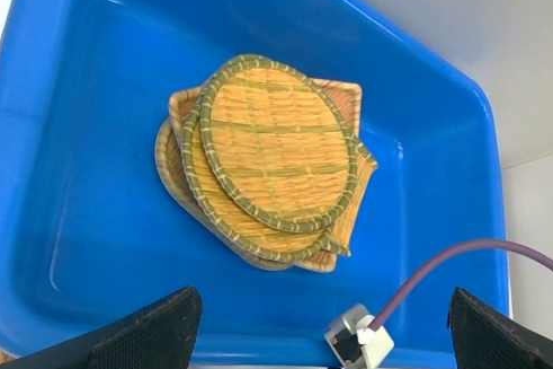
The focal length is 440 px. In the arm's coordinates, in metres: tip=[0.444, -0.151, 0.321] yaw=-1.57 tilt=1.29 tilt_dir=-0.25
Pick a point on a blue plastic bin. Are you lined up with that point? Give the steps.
Blue plastic bin: at (86, 240)
Where the gripper would land, going straight down: (92, 346)
Error right in the image: about -0.021 m
Error up in the image: about 0.087 m
Image right, in the arm's axes = (cos(yaw), sin(yaw)) = (cos(-1.57), sin(-1.57)) = (0.001, -1.000)
Image up, in the arm's axes = (-sin(yaw), cos(yaw)) = (1.000, 0.001)
Move = error right * image right + error up * image up = -0.021 * (0.001, -1.000) + 0.087 * (1.000, 0.001) = (0.087, 0.021) m
Target = tip + move = (0.444, -0.151) + (0.087, 0.021) = (0.531, -0.130) m
Distance to move = sqrt(0.087^2 + 0.021^2) = 0.089 m
Lined up (within 0.02 m)? 0.089 >= 0.02, so no
